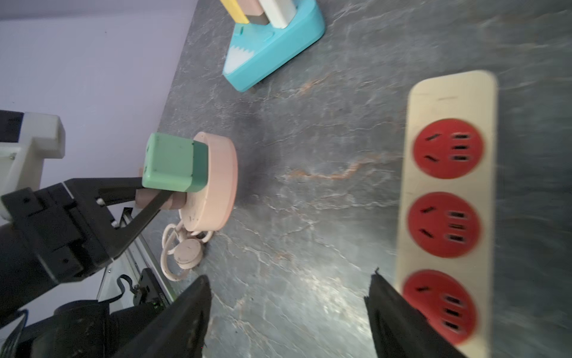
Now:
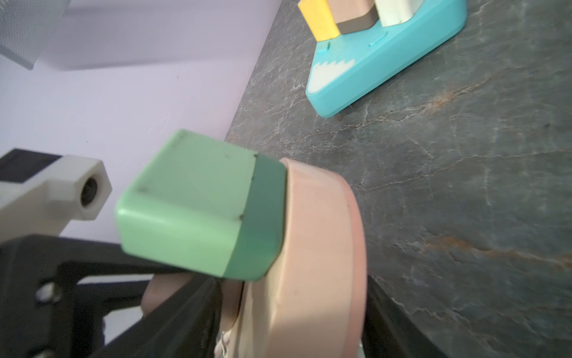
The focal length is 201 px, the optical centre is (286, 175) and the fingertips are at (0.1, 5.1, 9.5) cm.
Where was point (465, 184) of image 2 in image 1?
[308, 141]
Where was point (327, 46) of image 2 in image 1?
[240, 31]
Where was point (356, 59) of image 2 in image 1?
[255, 51]
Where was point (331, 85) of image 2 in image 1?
[240, 68]
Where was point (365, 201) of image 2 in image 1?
[264, 153]
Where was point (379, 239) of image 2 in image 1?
[268, 175]
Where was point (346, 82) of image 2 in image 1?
[250, 67]
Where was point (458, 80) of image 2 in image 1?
[315, 74]
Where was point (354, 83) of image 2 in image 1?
[257, 67]
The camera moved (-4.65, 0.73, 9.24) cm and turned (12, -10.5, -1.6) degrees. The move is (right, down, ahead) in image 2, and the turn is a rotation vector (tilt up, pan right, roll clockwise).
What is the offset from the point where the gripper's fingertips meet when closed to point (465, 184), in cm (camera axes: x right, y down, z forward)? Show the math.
In image 1: (308, 141)
Lens distortion: small
Without the rotation = (308, 141) rotated by (-12, 10.5, 1.6) degrees = (346, 184)
Parallax in x = 346 - 465 = -119 px
Pixels from centre = 346 - 286 = 60 px
Depth = (focal length · move right - pixels from centre · move ahead) / parallax = (201 · (-4.65) - 60 · 9.24) / (-119) = (-934.65 - 554.4) / (-119) = -1489.05 / (-119) = 12.5 cm
Right of the camera = (x - centre x) · depth / focal length = (465 - 286) · 12.5 / 201 = 11.1 cm
Down from the camera = (y - centre y) · depth / focal length = (184 - 175) · 12.5 / 201 = 0.6 cm
From the fingertips = (right, down, depth) - fingertips = (11.1, 0.6, 12.5) - (0.1, 5.1, 9.5) = (11.0, -4.5, 3.0) cm
Between the fingers? no
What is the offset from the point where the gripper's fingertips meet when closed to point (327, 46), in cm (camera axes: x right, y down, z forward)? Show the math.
In image 1: (240, 31)
Lens distortion: small
Without the rotation = (240, 31) rotated by (-12, 10.5, 1.6) degrees = (284, 89)
Parallax in x = 284 - 327 = -43 px
Pixels from centre = 284 - 286 = -2 px
Depth = (focal length · move right - pixels from centre · move ahead) / parallax = (201 · (-4.65) - (-2) · 9.24) / (-43) = (-934.65 - (-18.48)) / (-43) = -916.17 / (-43) = 21.3 cm
Right of the camera ≈ 4.3 cm
Down from the camera ≈ -12.7 cm
From the fingertips = (right, down, depth) - fingertips = (4.3, -12.7, 21.3) - (0.1, 5.1, 9.5) = (4.2, -17.8, 11.8) cm
Between the fingers? no
